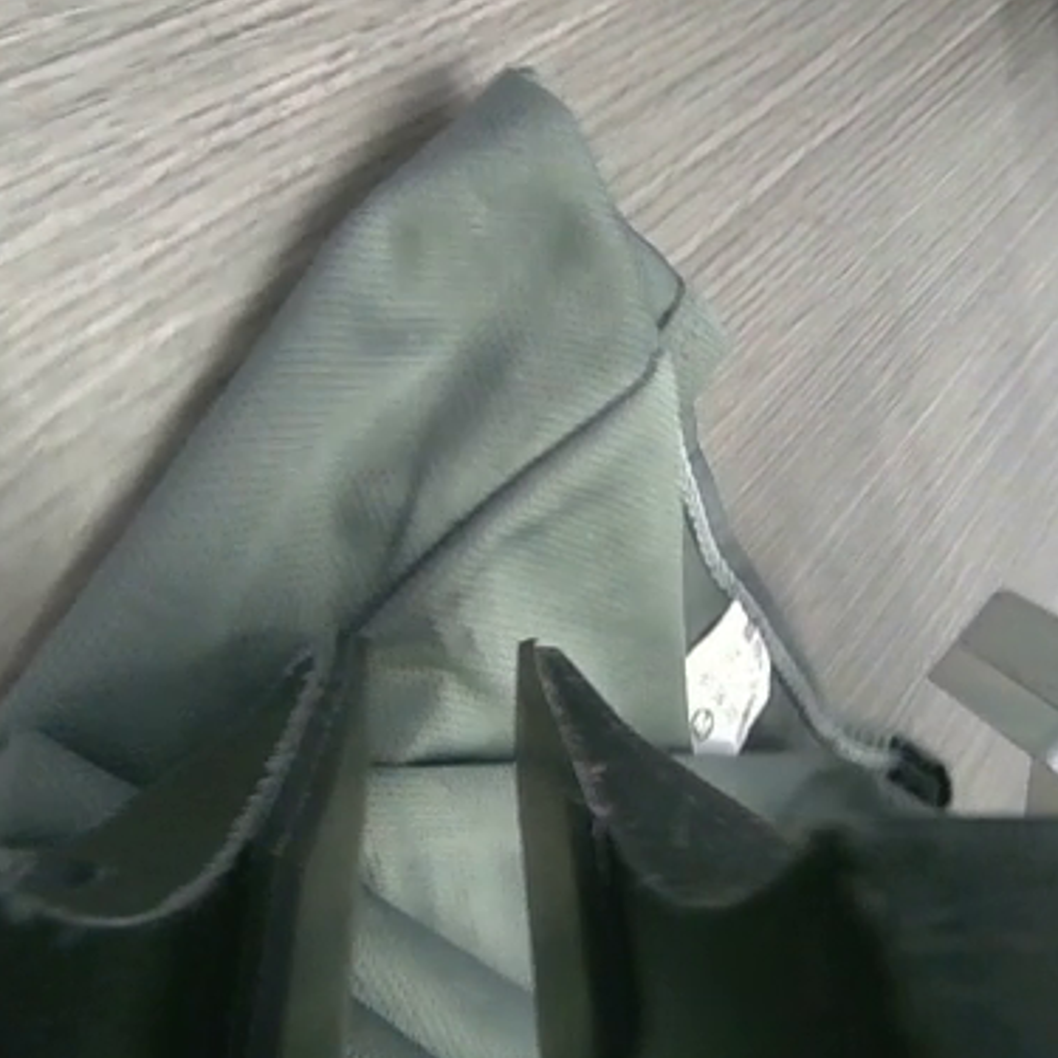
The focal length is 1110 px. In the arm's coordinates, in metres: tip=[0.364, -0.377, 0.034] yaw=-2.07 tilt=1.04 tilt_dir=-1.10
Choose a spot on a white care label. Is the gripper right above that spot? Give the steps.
White care label: pixel (726, 667)
Where the gripper would land: (387, 656)
Offset right in the picture ≈ 0.095 m
Offset up in the picture ≈ -0.016 m
Picture right, in the arm's axes = (cos(yaw), sin(yaw)) = (cos(-2.07), sin(-2.07)) = (-0.479, -0.878)
Picture up, in the arm's axes = (-sin(yaw), cos(yaw)) = (0.878, -0.479)
Move = offset right * picture right + offset up * picture up = 0.095 * (-0.479, -0.878) + (-0.016) * (0.878, -0.479) = (-0.060, -0.076) m
New position = tip + move = (0.364, -0.377) + (-0.060, -0.076) = (0.304, -0.453) m
Length of the move = sqrt((-0.060)^2 + (-0.076)^2) = 0.097 m
Lined up (within 0.02 m)? 0.097 >= 0.02, so no
